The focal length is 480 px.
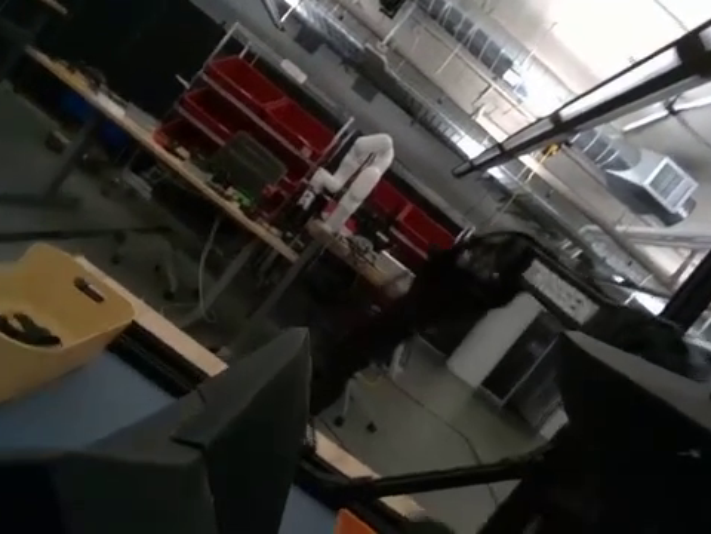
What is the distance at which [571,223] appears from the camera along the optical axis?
15.307ft

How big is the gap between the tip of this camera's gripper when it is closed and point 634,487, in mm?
46

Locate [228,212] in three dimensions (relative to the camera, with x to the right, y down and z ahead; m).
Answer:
(-0.691, -0.298, 2.712)

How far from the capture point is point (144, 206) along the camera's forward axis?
4.18 metres

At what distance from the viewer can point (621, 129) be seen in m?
3.43

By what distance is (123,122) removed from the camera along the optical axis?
272.5 cm

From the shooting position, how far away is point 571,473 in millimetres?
650

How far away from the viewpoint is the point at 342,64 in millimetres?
4569

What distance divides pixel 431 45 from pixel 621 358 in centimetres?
437.5

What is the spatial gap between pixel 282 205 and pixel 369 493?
2.63m

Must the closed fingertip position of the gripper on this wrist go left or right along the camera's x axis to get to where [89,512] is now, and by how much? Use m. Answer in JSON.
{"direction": "left", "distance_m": 0.042}

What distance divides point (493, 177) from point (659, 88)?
279.8 centimetres

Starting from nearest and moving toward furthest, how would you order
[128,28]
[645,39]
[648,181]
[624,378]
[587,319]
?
[624,378]
[587,319]
[645,39]
[648,181]
[128,28]

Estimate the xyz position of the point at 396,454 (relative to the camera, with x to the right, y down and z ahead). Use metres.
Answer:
(0.291, 1.320, 3.347)

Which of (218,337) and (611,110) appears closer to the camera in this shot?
(611,110)

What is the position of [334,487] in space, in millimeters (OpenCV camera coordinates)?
(-29, 310, 675)

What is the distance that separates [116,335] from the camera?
0.61 metres

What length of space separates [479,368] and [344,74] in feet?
11.29

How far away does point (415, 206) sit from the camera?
174.89 inches

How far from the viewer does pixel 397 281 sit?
2.62 metres

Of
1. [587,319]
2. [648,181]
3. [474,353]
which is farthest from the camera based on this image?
[474,353]

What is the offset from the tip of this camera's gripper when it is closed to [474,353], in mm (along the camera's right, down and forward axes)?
(1350, 971, 5276)

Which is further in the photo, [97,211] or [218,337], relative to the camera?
[97,211]

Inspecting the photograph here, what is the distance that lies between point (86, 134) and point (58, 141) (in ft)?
4.55

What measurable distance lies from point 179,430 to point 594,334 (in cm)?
32.1

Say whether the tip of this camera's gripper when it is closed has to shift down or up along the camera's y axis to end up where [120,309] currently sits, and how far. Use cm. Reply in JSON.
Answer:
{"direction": "down", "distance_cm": 3.3}

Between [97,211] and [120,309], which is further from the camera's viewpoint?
[97,211]
